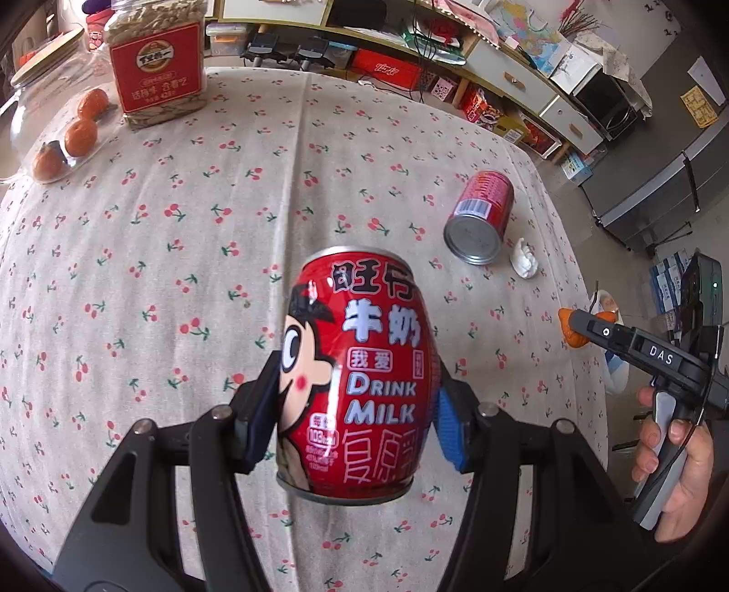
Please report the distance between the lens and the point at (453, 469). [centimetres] 16.1 centimetres
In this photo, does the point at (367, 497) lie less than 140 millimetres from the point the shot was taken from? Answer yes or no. Yes
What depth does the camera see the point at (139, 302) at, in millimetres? 138 millimetres
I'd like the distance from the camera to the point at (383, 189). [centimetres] 23.3 centimetres
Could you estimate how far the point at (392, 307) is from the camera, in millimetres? 88 millimetres
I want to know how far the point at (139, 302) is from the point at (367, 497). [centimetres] 16.5 centimetres
